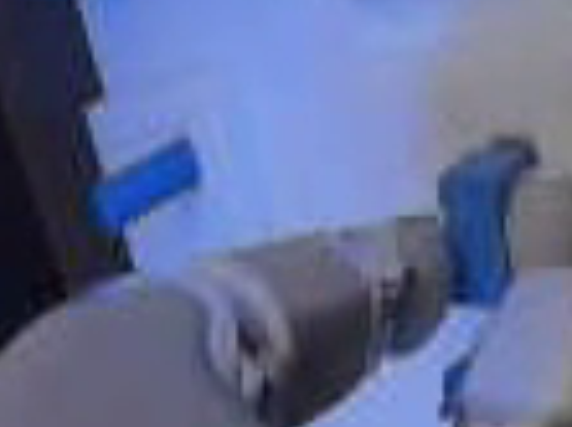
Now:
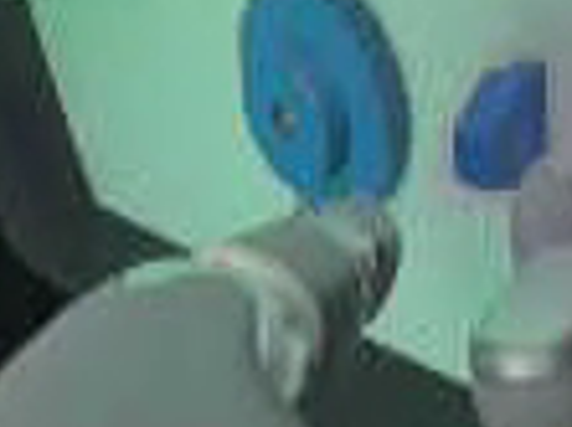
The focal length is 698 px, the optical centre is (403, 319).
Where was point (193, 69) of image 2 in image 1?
out of view
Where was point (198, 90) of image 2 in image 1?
out of view
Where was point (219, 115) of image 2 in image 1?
out of view
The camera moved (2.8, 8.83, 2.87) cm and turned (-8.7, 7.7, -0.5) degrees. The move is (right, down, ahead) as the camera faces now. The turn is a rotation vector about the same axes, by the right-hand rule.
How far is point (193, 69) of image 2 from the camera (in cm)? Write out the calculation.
Match in image 1: out of view, so can't triangulate
Depth by eye ≈ 25.3 cm
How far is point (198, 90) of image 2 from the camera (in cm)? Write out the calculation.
Match in image 1: out of view, so can't triangulate
Depth by eye ≈ 25.7 cm
